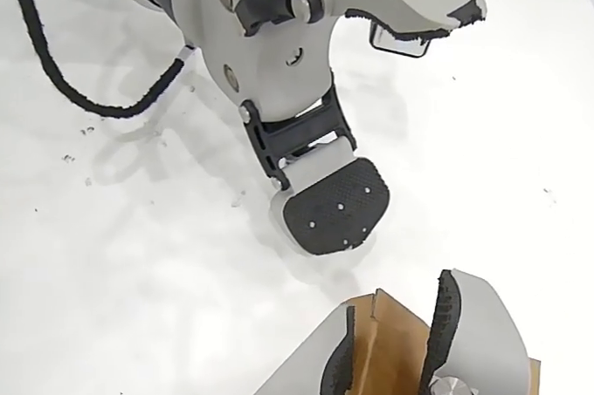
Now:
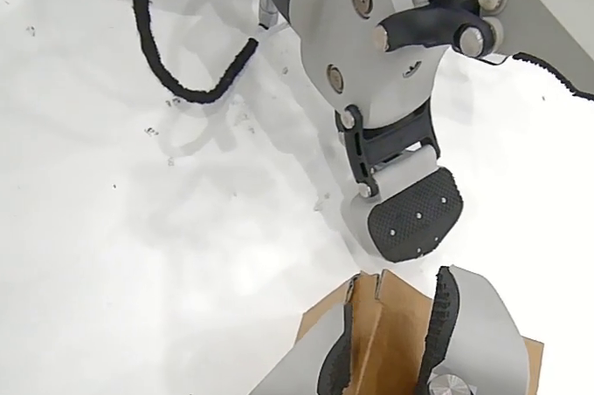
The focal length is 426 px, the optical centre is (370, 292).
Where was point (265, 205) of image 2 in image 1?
[185, 211]
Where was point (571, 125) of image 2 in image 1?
[491, 100]
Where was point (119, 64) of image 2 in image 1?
[37, 107]
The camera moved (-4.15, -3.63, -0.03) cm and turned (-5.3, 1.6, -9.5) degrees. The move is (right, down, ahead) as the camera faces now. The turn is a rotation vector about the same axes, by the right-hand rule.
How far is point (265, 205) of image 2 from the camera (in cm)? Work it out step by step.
Same point in image 1: (185, 211)
Lens distortion: small
Without the rotation = (185, 211) rotated by (5.3, -1.6, 9.5) degrees = (186, 136)
Parallax in x = 186 - 265 = -79 px
Pixels from centre = 186 - 370 = -184 px
Depth = (focal length × move right - pixels from centre × move ahead) / parallax = (426 × (-4.15) - (-184) × (-0.03)) / (-79) = (-1767.9 - 5.52) / (-79) = -1773.42 / (-79) = 22.4 cm
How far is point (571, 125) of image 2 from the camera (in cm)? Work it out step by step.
Same point in image 1: (491, 100)
Lens distortion: too large to triangulate
Estimated depth ≈ 31.5 cm
